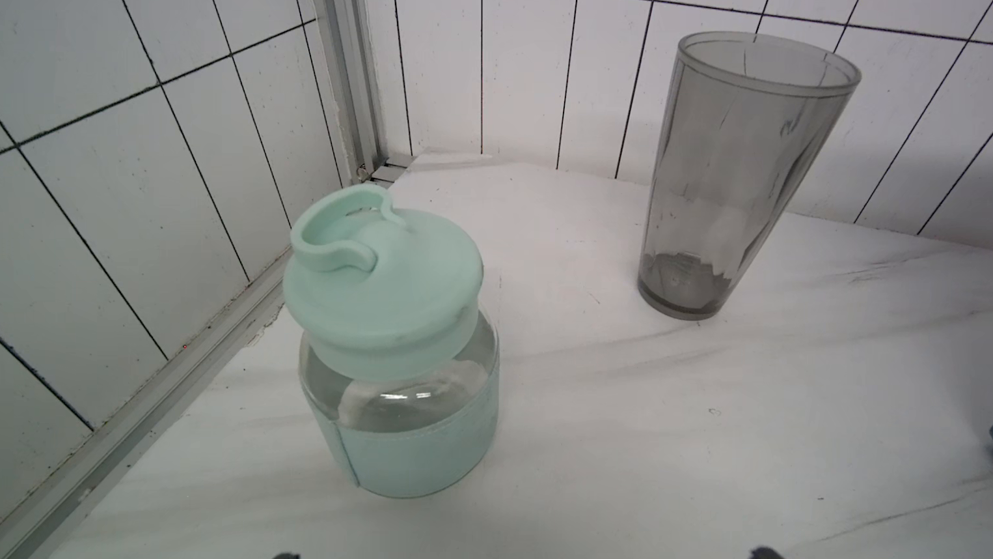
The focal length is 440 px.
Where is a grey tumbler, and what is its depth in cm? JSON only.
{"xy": [759, 90], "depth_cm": 18.2}
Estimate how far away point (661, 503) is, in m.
0.20
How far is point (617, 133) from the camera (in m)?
0.39
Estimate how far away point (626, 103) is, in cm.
37.1
